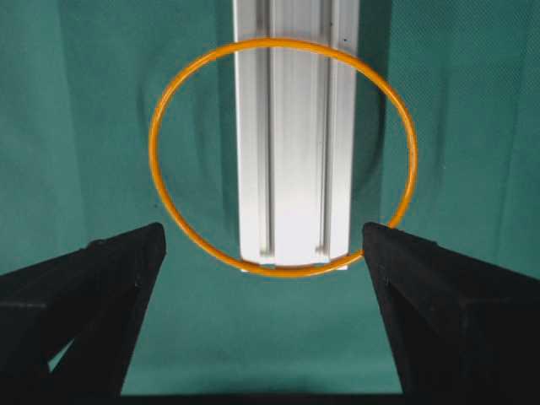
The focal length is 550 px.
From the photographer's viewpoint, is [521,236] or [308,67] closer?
[308,67]

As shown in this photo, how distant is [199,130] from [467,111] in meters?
0.148

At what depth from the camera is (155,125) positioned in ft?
0.911

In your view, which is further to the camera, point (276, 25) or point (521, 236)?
point (521, 236)

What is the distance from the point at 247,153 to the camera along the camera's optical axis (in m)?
0.280

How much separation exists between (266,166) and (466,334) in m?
0.208

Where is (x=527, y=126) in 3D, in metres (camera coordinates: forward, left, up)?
(0.306, -0.146, 0.047)

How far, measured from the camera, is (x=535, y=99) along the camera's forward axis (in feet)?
0.987

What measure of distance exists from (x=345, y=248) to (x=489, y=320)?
0.777ft

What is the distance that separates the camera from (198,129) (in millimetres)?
301

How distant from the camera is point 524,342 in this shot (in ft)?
0.260

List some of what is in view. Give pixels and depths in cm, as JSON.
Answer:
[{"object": "orange rubber", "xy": [283, 157], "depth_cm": 28.1}]

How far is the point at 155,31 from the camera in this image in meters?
0.282

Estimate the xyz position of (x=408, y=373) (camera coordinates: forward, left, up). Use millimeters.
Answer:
(125, -33, -37)

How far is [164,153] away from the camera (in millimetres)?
306

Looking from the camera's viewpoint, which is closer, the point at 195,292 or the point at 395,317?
the point at 395,317

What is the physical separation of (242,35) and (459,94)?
12.5cm

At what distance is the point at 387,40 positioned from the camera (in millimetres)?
286
